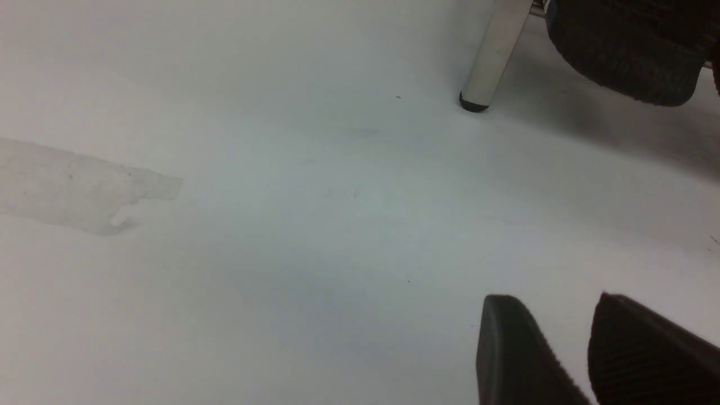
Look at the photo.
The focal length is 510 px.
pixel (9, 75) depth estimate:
12 in
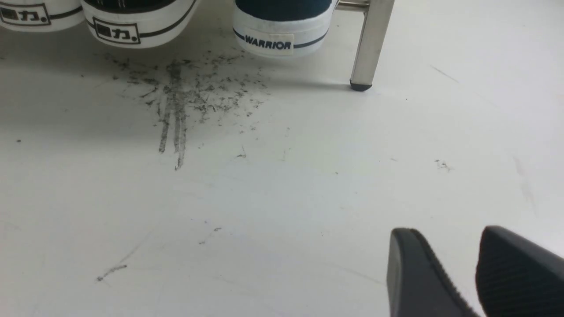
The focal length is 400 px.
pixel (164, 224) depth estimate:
10 in
